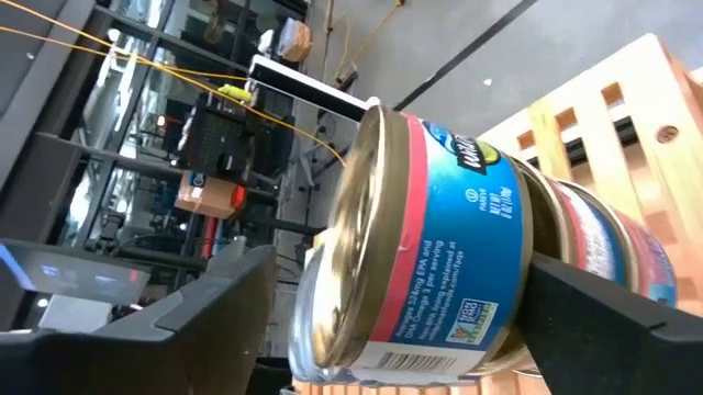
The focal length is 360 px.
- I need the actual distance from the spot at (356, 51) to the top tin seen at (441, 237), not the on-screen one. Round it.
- It comes to 345cm.
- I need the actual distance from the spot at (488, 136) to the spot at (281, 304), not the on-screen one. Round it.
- It comes to 318cm.
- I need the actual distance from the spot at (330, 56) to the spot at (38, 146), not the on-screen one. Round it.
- It comes to 272cm.
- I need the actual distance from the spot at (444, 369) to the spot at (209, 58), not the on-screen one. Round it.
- It comes to 421cm.
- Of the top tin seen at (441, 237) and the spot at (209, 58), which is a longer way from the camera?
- Probably the spot at (209, 58).
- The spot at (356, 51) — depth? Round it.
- Depth: 326cm.
